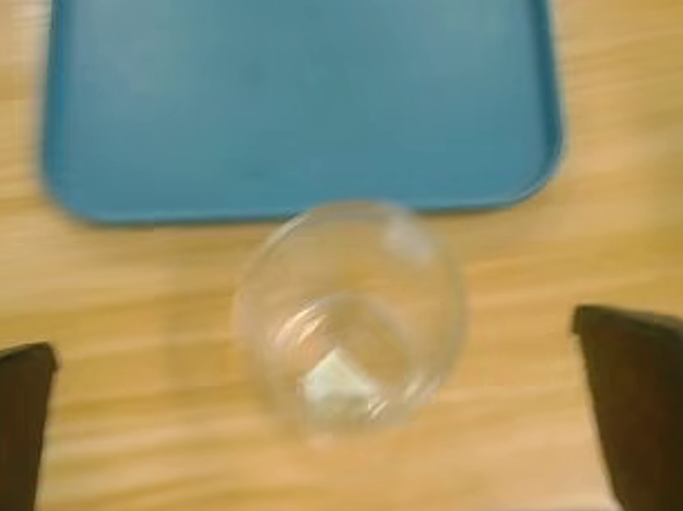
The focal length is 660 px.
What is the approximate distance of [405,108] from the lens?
33.3 cm

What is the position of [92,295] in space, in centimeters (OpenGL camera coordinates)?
(-11.1, -1.7, -29.3)

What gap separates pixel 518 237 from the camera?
309 millimetres

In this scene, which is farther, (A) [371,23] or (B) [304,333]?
(A) [371,23]

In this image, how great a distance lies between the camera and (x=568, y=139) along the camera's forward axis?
33.0 centimetres

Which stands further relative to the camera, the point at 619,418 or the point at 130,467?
the point at 130,467

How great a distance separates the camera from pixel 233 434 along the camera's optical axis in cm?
27.0

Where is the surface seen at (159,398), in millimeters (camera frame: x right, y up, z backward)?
(-78, -60, -275)

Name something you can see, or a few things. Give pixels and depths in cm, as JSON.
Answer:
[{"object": "tumbler", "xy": [351, 315], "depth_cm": 29.3}]

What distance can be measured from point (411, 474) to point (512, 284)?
0.096 m

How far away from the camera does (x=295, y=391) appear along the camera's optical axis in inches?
10.86

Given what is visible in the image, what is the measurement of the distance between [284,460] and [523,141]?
0.600 ft

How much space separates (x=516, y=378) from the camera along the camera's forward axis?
28.3 centimetres

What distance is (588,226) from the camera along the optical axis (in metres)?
0.313

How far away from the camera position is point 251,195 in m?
0.313

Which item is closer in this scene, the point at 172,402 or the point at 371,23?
the point at 172,402

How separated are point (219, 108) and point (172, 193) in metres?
0.048

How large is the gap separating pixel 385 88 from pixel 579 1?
0.108 meters
